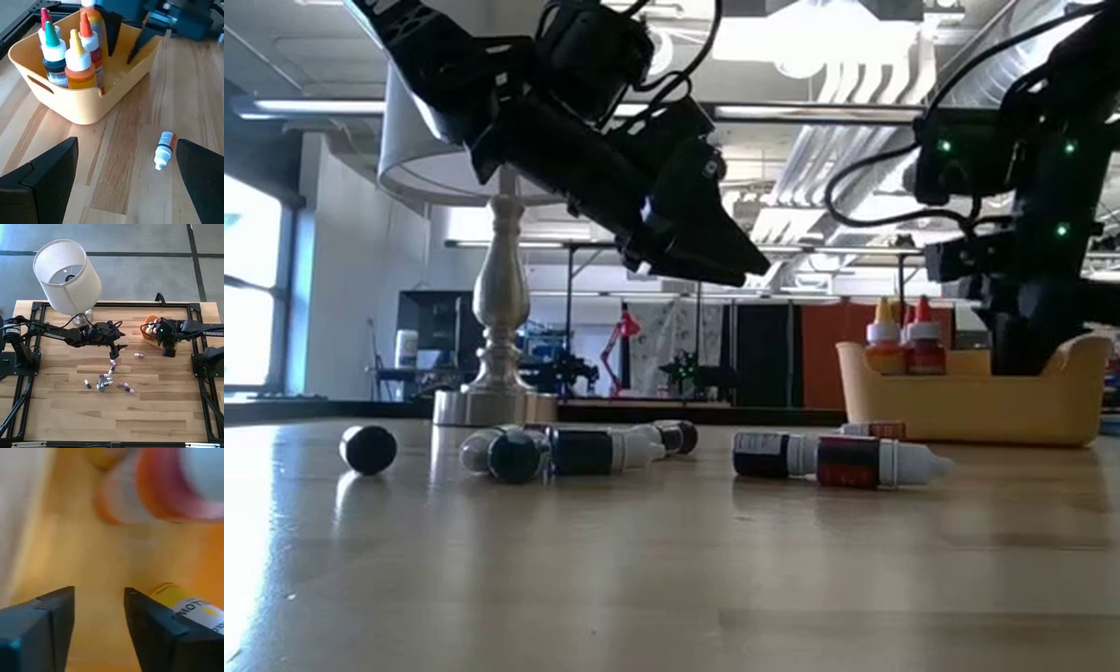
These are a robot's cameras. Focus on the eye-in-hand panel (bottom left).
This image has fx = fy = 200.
> how much do i slide the jaws over and up or down so they're lined up on the yellow-capped bottle at (x=203, y=617)
(in cm)
To aim the arm at the yellow-capped bottle at (x=203, y=617), jog it 5.4 centimetres right and 1.1 centimetres down.
